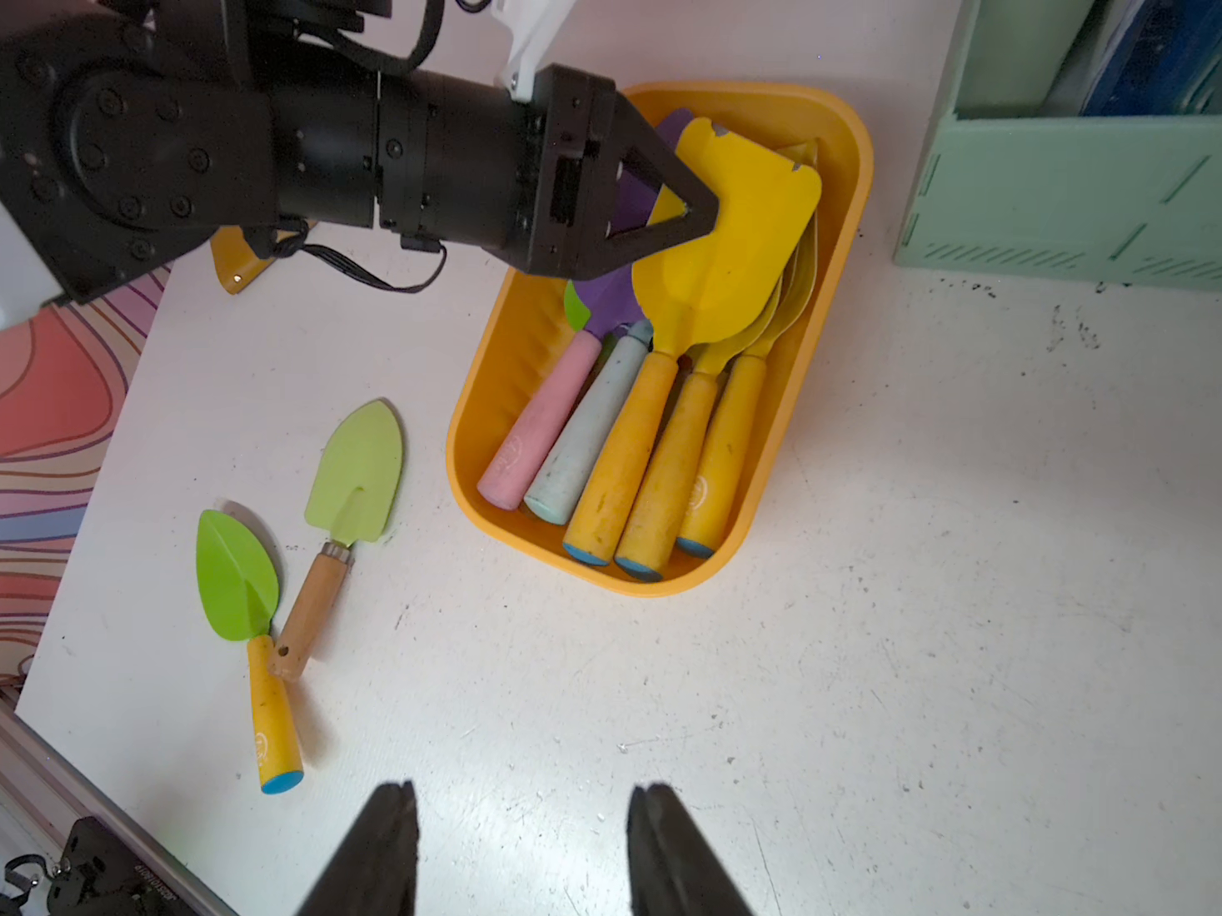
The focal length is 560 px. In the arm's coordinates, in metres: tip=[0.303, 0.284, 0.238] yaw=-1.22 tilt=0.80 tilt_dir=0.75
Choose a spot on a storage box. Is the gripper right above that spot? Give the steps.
Storage box: at (773, 112)
Going straight down, the gripper lands at: (693, 710)
Gap right in the picture ≈ 0.065 m
Gap up in the picture ≈ 0.276 m
Picture right, in the arm's axes = (cos(yaw), sin(yaw)) = (cos(-1.22), sin(-1.22)) = (0.344, -0.939)
Picture up, in the arm's axes = (-sin(yaw), cos(yaw)) = (0.939, 0.344)
Move = gap right × picture right + gap up × picture up = 0.065 × (0.344, -0.939) + 0.276 × (0.939, 0.344) = (0.282, 0.034) m
New position = tip + move = (0.303, 0.284) + (0.282, 0.034) = (0.585, 0.318) m
Length of the move = √(0.282² + 0.034²) = 0.284 m
Lined up (within 0.02 m)? 0.284 ≥ 0.02, so no
